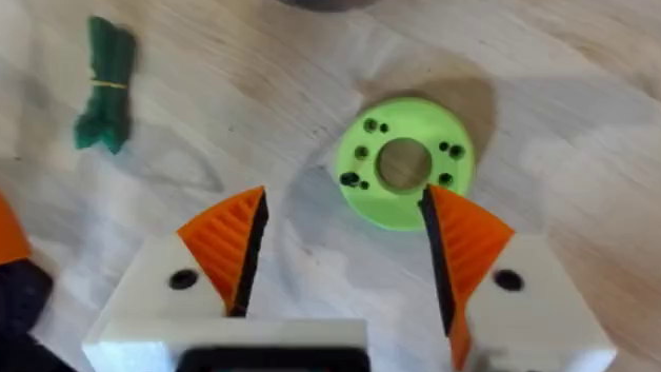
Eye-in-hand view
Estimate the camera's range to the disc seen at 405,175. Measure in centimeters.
27.0 centimeters
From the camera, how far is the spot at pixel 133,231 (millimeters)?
328 millimeters
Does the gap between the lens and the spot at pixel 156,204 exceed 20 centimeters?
yep
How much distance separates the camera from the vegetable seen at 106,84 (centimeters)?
29.0 centimeters
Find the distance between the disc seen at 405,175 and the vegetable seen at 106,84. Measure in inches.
9.2 inches
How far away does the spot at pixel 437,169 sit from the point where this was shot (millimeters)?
248 millimeters
